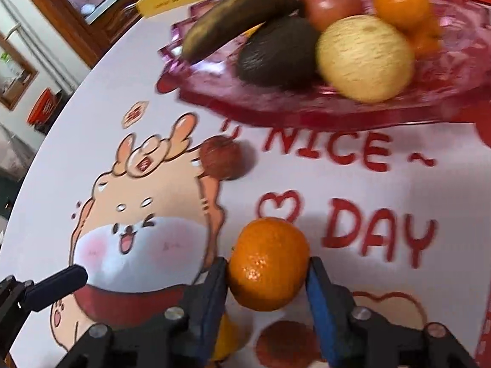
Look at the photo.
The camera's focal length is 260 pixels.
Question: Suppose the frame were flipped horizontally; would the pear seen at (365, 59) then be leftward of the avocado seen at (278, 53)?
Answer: yes

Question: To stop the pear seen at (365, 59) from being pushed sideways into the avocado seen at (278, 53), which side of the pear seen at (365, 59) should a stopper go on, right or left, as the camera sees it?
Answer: left

